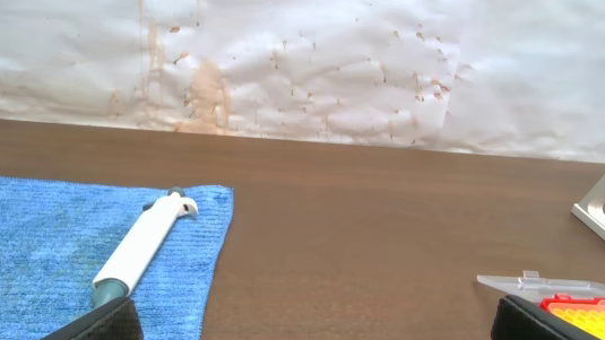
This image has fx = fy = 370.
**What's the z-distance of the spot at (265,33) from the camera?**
557 millimeters

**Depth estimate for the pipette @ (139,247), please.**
327 millimeters

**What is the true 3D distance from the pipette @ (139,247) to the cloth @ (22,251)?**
113 millimeters

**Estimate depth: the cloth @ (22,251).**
335 millimeters

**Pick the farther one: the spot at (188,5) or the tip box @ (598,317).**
The spot at (188,5)

